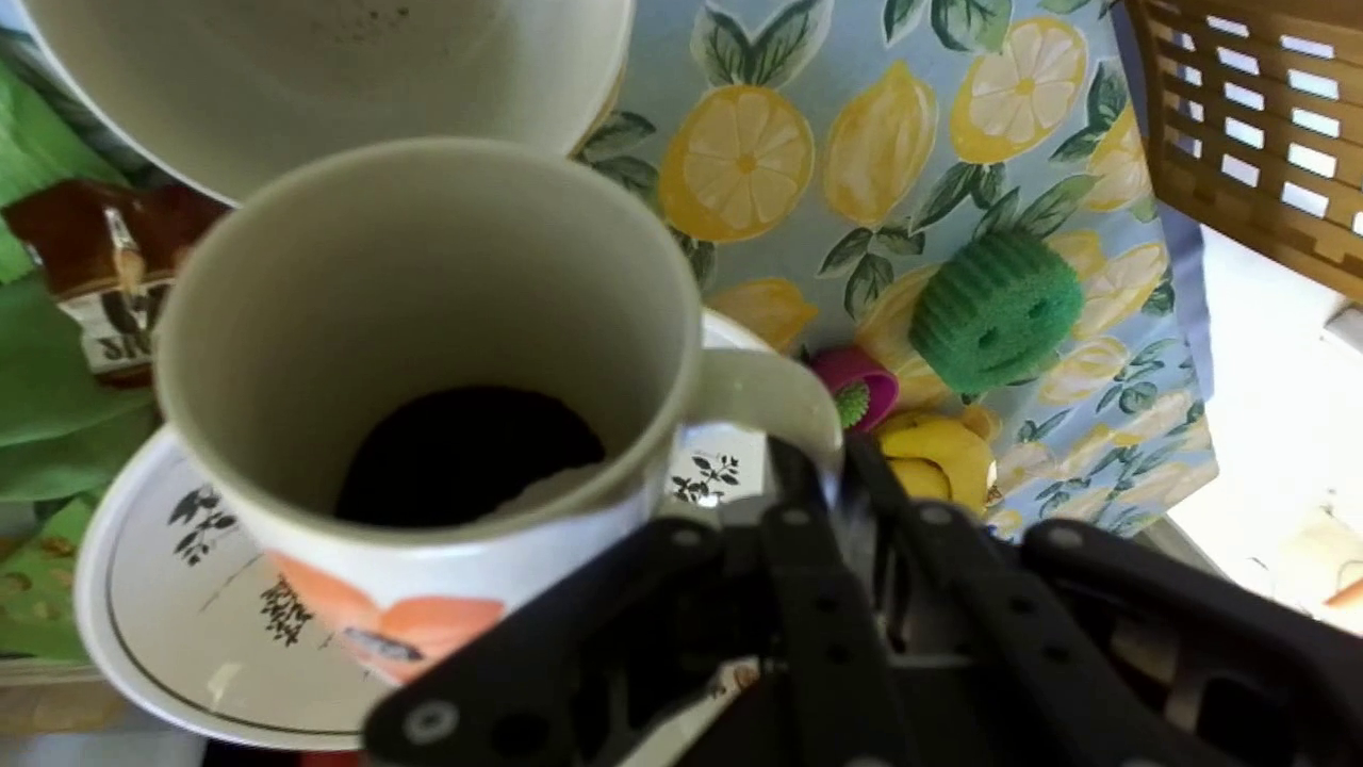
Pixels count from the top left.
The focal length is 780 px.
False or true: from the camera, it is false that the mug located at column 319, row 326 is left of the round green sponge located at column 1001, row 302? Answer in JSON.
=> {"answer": "false"}
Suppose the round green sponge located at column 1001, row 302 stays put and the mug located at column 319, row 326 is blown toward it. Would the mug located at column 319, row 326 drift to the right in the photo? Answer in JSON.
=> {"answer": "yes"}
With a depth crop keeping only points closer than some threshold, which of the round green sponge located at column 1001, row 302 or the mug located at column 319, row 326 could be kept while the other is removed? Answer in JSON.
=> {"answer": "the mug"}
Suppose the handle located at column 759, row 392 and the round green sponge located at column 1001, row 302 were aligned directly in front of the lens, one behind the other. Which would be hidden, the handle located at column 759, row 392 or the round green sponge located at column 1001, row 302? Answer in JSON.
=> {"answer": "the round green sponge"}
